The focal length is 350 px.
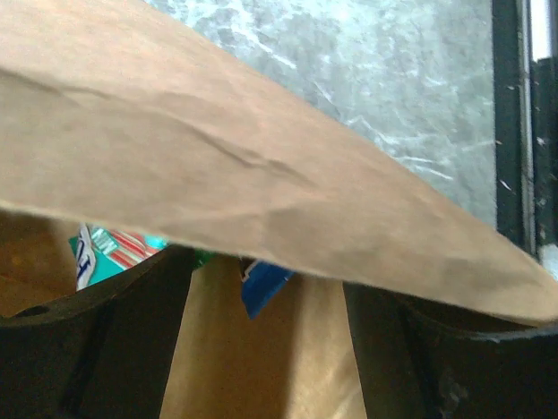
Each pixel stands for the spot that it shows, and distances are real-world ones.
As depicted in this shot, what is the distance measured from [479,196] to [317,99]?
13.3cm

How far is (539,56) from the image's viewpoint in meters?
0.211

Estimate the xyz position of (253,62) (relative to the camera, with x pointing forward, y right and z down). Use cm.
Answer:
(30.0, -2.1, -12.6)

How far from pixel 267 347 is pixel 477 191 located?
17.1 cm

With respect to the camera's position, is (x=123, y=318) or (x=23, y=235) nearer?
(x=123, y=318)

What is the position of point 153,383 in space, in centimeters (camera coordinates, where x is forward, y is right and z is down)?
(10.7, -3.9, 5.4)

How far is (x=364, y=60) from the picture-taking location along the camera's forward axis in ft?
0.846

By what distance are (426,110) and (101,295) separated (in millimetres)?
225

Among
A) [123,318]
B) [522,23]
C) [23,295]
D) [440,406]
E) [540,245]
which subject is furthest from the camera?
[23,295]

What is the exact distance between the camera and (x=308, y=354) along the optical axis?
9.09 inches

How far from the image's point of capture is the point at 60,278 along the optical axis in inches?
12.58

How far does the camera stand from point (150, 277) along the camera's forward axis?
105mm

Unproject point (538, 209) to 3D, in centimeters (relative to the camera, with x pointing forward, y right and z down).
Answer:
(19.8, 14.9, 0.0)

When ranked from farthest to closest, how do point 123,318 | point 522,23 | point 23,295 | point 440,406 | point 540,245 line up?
point 23,295 > point 522,23 > point 540,245 > point 123,318 > point 440,406

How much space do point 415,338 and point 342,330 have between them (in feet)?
0.530

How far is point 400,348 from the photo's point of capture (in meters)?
0.081

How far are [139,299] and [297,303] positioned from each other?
0.153 m

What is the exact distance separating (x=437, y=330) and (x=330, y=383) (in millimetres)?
189

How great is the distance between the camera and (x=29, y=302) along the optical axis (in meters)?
0.289

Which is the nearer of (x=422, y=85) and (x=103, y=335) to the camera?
(x=103, y=335)

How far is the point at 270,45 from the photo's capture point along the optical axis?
0.969 ft

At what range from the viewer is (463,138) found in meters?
0.222
